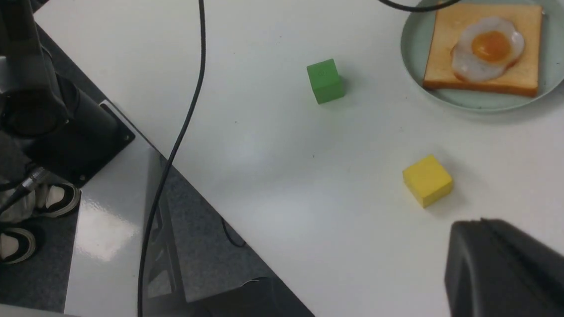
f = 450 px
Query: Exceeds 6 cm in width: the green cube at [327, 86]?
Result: No.
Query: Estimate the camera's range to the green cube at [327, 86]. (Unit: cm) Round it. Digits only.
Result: 53
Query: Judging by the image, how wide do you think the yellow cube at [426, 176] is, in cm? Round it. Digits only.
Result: 4
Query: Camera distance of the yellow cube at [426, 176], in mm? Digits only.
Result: 453
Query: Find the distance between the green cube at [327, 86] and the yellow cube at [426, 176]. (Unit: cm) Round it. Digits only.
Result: 16
